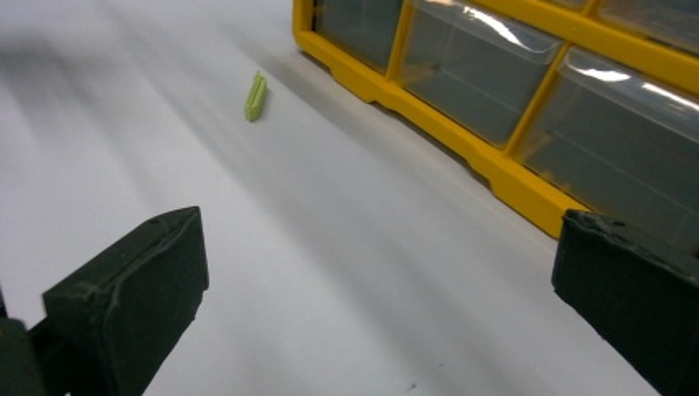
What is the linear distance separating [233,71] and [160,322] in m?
0.317

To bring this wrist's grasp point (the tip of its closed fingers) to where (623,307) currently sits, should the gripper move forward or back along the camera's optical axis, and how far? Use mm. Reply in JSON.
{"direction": "back", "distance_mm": 41}

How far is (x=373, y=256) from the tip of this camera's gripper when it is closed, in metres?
0.101

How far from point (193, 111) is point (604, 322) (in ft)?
0.955

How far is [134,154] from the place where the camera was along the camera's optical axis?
0.240m

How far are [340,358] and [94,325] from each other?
0.129 m

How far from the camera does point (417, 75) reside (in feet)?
0.963

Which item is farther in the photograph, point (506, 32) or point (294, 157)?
point (294, 157)

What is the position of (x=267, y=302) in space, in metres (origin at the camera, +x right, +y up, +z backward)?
(-0.041, -0.053, -0.179)

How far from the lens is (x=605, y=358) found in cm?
18.4

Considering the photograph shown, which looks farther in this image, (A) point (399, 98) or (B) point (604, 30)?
(A) point (399, 98)

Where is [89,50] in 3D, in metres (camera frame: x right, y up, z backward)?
(-0.241, 0.137, -0.330)

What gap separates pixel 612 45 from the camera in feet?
0.596

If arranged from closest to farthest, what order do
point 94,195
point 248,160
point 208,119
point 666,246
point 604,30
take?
point 666,246 → point 604,30 → point 94,195 → point 248,160 → point 208,119

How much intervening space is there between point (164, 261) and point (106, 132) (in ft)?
0.772

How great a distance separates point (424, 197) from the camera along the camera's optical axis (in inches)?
9.95

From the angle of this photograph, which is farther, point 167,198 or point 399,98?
point 399,98

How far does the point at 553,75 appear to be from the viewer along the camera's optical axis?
21.0cm

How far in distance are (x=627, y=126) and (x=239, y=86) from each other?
0.288m

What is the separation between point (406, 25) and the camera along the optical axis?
0.925 ft

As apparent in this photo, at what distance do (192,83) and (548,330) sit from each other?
32.5 cm

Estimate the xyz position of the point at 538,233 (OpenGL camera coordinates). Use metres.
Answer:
(0.129, -0.024, -0.243)

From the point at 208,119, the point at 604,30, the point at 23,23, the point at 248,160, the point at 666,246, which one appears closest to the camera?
the point at 666,246

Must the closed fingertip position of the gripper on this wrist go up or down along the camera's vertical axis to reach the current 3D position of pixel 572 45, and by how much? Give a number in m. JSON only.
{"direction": "up", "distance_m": 0.091}

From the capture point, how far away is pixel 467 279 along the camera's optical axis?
0.207 m

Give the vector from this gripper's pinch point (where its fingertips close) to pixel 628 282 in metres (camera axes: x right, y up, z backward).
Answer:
(0.046, -0.010, 0.043)

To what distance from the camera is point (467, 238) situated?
230mm
